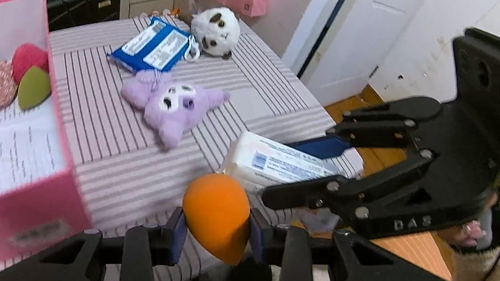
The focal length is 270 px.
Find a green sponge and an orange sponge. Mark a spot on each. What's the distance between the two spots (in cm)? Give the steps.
Green sponge: at (35, 83), depth ≈ 25.1 cm
Orange sponge: at (215, 204), depth ≈ 13.7 cm
Offset across the image ≈ 22.7 cm
Depth offset = 25.1 - 13.7 = 11.4 cm
Distance = sqrt(offset across the image^2 + depth offset^2) = sqrt(22.7^2 + 11.4^2) = 25.4 cm
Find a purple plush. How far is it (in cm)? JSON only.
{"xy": [174, 108], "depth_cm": 27.3}
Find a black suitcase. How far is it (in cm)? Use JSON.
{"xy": [94, 1], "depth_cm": 71.5}
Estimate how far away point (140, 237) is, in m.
0.094
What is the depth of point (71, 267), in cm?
6.3
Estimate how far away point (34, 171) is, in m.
0.221
